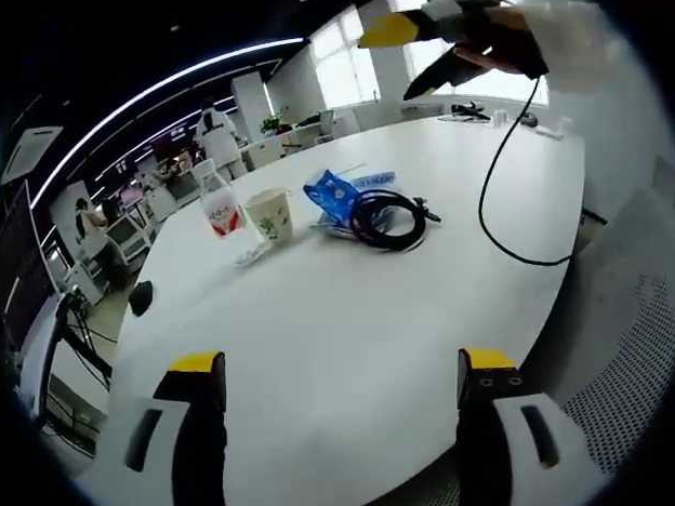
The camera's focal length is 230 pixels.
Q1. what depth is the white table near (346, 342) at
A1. around 20.4 cm

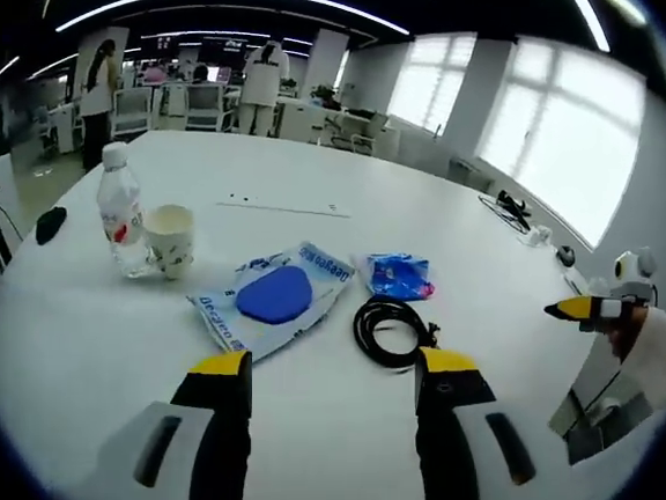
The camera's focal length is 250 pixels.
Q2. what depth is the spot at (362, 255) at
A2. around 44.5 cm

